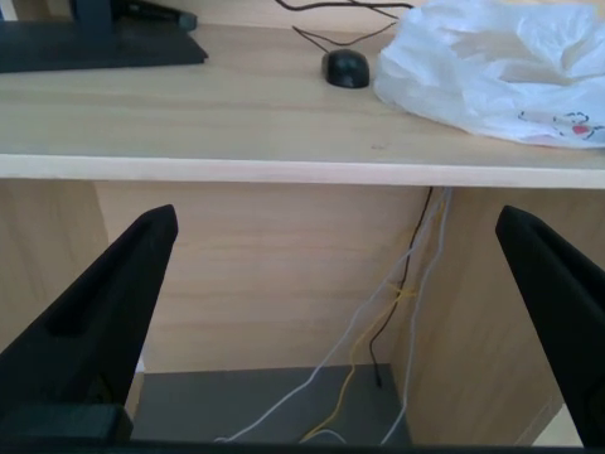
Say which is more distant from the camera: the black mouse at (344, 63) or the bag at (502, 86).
I think the black mouse.
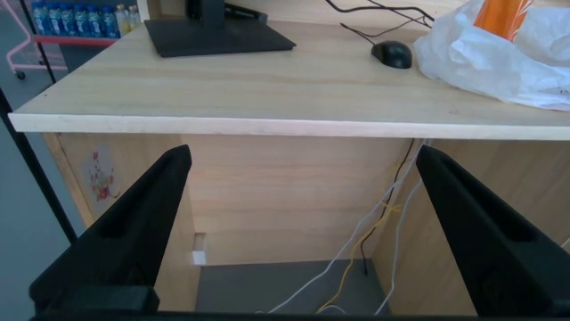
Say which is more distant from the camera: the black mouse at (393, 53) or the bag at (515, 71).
I think the black mouse.
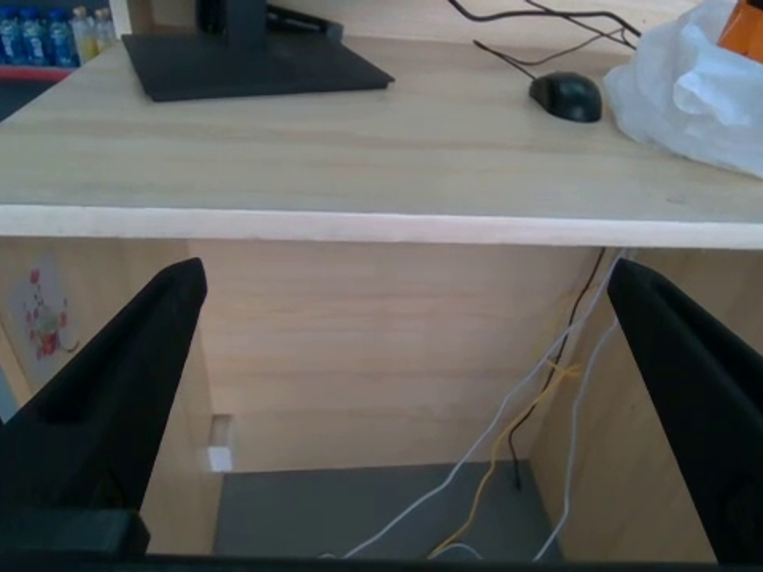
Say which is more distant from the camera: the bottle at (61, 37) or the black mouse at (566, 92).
I think the bottle.
